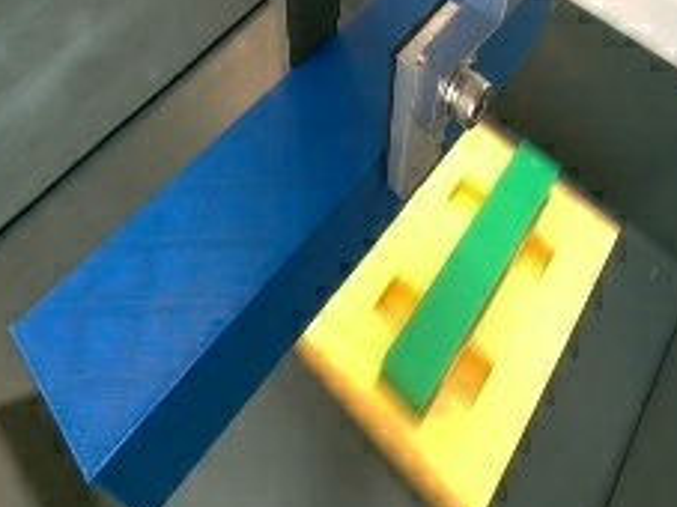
What's the end-to-end length of the green bar (centimeters)?
Answer: Somewhere around 20.2 cm.
Tell me the distance between the yellow board @ (x=571, y=299) and the green bar @ (x=463, y=281). Measure in centimeters.
Answer: Somewhere around 9.7 cm.
